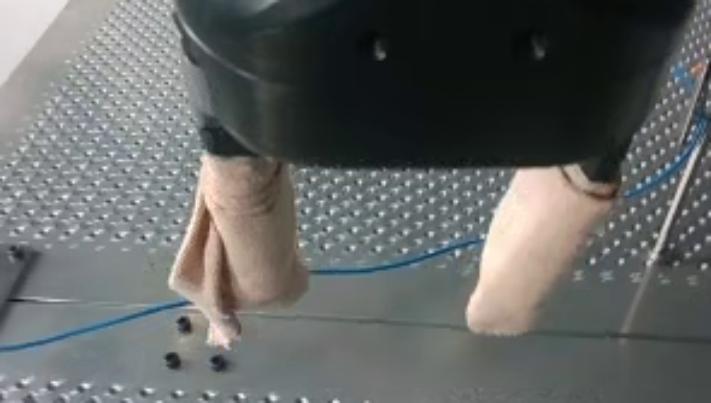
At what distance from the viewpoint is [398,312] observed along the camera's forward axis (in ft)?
1.665

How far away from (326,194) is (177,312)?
0.534 feet

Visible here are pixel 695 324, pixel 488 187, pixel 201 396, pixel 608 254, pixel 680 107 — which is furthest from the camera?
pixel 680 107

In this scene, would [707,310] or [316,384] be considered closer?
[316,384]

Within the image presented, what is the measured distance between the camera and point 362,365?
1.553 ft

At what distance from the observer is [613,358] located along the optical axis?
18.75 inches

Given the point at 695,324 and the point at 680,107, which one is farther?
the point at 680,107

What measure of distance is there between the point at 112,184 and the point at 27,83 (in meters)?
0.198

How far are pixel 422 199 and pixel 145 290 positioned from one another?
22.9 centimetres

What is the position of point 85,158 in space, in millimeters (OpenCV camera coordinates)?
(-236, -38, 643)

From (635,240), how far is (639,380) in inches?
5.22

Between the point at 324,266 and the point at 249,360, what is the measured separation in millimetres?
98

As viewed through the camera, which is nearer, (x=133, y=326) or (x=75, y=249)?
(x=133, y=326)

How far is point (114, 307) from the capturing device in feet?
1.685

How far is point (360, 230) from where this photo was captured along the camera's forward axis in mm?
572

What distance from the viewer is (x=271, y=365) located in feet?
1.554

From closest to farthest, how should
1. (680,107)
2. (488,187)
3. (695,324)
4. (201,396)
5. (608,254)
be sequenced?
(201,396) < (695,324) < (608,254) < (488,187) < (680,107)

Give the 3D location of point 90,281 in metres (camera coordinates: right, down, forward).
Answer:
(-0.193, 0.058, 0.532)

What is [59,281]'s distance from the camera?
53.3cm

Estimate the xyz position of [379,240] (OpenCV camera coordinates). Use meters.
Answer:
(0.019, 0.030, 0.563)

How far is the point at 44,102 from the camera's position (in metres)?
0.708

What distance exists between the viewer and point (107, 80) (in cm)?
73.8

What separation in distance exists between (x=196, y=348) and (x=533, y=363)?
0.223m
